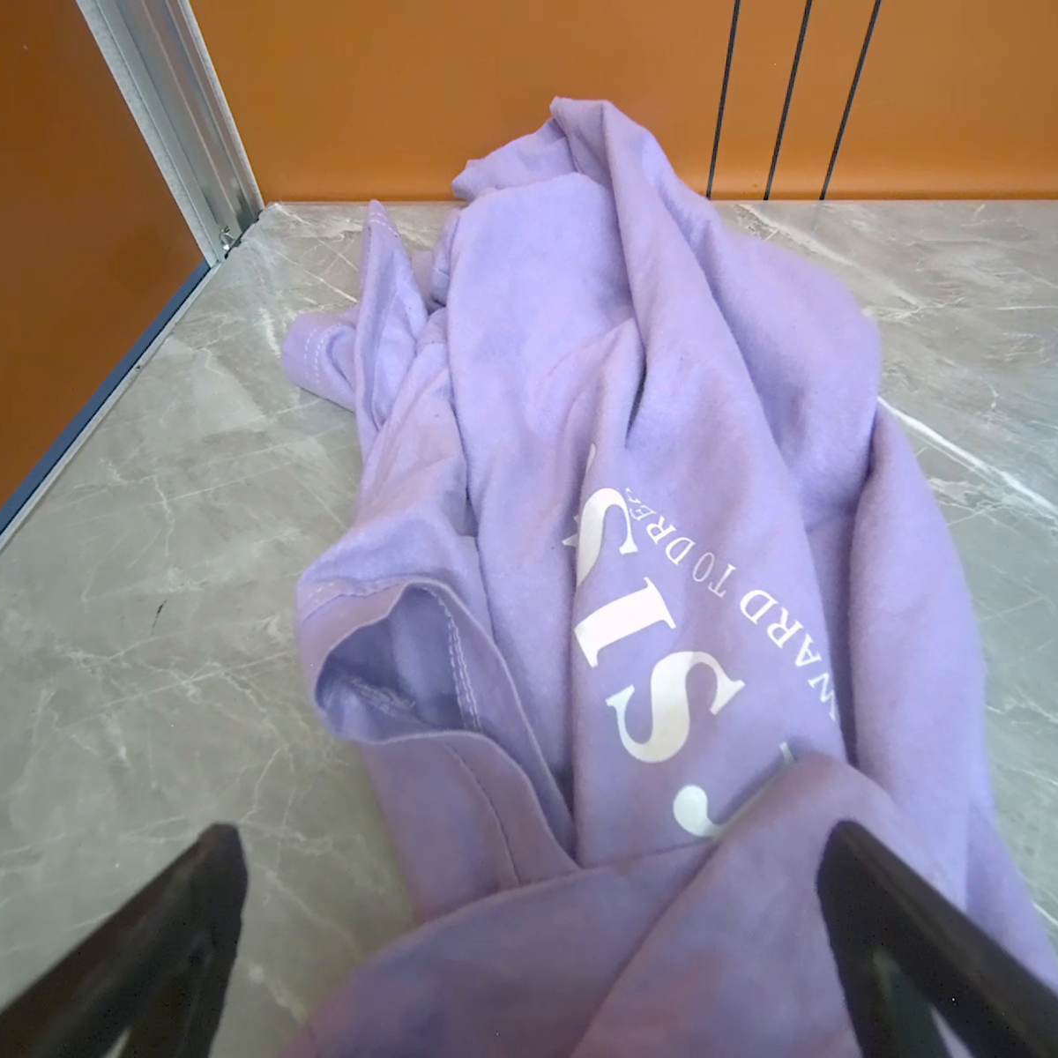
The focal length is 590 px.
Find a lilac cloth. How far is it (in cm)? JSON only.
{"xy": [642, 644], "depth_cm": 15.9}
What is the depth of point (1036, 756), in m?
0.165
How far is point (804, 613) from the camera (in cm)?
15.9
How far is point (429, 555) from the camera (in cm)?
16.9
